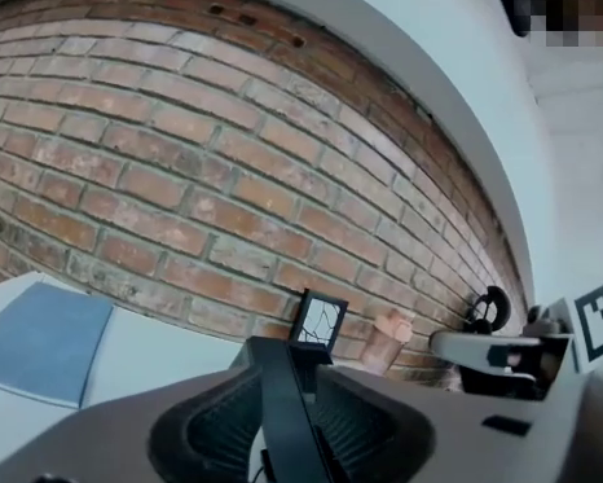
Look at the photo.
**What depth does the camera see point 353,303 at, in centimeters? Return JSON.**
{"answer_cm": 41.6}

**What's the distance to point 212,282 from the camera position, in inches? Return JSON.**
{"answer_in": 12.0}

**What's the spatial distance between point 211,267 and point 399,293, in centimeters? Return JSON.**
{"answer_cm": 44.9}

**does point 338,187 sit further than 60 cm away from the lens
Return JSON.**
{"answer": false}

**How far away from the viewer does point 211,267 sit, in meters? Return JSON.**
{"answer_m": 0.303}

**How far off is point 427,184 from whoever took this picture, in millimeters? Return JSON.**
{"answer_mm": 478}

